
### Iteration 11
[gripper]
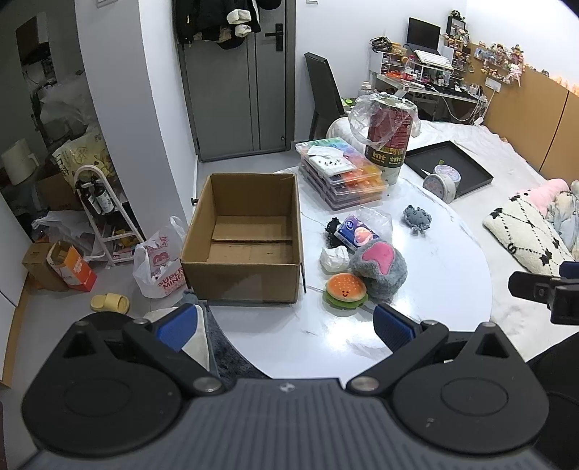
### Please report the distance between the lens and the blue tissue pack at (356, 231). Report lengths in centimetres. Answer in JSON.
{"answer_cm": 46}

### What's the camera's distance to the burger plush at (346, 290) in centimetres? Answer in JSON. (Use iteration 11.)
{"answer_cm": 38}


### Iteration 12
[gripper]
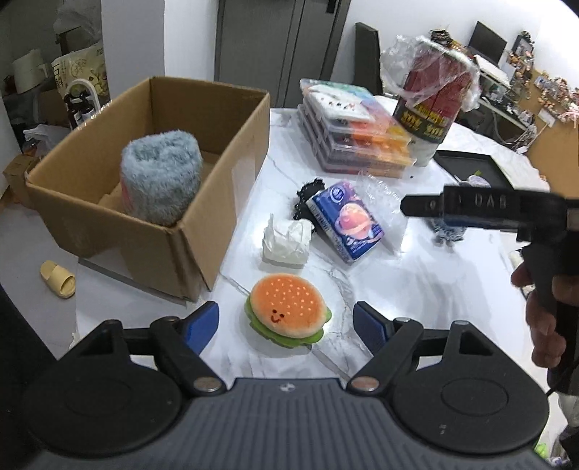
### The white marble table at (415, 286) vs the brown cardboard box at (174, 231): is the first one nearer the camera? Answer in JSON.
{"answer": false}

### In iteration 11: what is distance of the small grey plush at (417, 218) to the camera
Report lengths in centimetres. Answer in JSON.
{"answer_cm": 51}


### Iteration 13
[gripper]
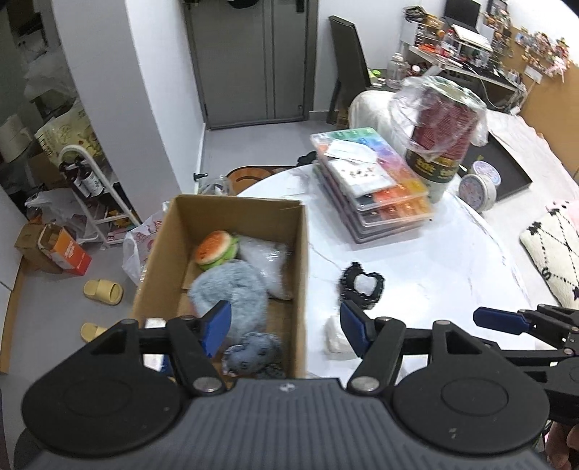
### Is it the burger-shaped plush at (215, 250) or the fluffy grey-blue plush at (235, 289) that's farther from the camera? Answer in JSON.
{"answer": "burger-shaped plush"}

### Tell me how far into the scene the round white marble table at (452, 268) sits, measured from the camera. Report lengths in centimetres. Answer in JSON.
{"answer_cm": 36}


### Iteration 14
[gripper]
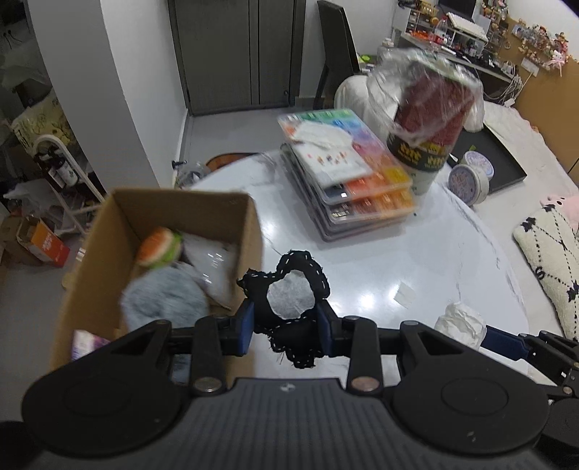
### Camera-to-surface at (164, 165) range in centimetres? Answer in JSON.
{"answer_cm": 110}

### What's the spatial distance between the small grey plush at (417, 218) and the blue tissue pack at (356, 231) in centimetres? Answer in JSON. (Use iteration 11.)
{"answer_cm": 16}

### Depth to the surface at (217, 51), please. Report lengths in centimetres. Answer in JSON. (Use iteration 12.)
{"answer_cm": 143}


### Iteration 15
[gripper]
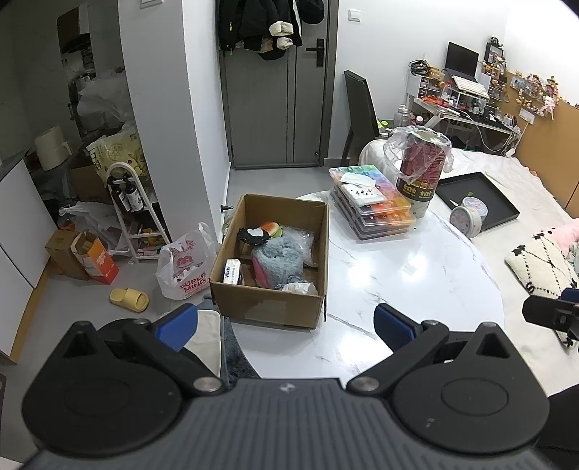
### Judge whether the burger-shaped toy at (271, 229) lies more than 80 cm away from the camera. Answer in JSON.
{"answer": false}

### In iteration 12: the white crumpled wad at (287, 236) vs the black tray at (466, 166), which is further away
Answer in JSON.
{"answer": "black tray"}

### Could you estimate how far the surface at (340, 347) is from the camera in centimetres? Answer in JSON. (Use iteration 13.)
{"answer_cm": 28}

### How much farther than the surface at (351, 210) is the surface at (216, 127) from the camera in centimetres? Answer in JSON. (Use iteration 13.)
{"answer_cm": 141}

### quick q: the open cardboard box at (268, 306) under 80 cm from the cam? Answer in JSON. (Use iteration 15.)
{"answer": true}

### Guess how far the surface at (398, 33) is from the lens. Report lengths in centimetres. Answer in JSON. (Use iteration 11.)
{"answer_cm": 149}

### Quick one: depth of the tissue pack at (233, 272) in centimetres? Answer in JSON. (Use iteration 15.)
{"answer_cm": 38}

